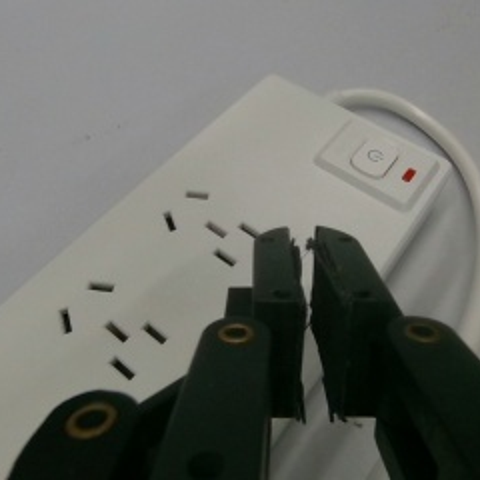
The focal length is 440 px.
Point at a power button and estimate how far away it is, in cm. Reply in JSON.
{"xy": [375, 157], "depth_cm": 15.7}
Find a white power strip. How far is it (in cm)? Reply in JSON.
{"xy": [287, 165], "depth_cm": 15.7}
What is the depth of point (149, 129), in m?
0.200
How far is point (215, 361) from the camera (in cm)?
6.6
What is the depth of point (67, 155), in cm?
19.2
